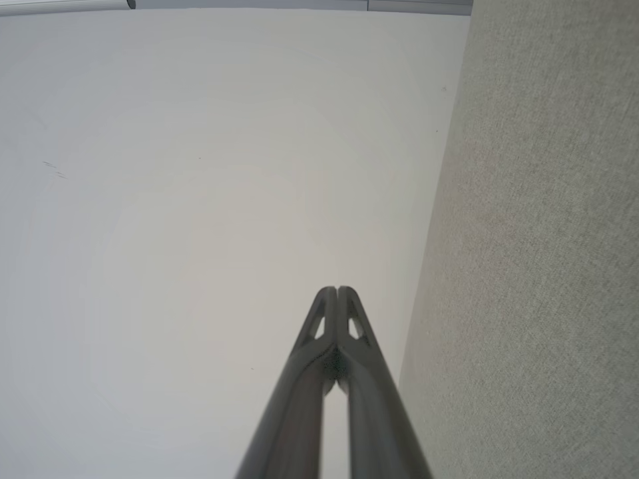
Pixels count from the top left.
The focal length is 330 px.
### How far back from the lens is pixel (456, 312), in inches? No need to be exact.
about 12 in

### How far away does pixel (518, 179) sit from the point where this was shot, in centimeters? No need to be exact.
about 21 cm

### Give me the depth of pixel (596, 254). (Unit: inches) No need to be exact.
about 6 in

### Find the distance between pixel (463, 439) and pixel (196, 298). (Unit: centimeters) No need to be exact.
about 57 cm

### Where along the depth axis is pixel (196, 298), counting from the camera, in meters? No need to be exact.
about 0.70 m

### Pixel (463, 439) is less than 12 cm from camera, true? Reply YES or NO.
NO

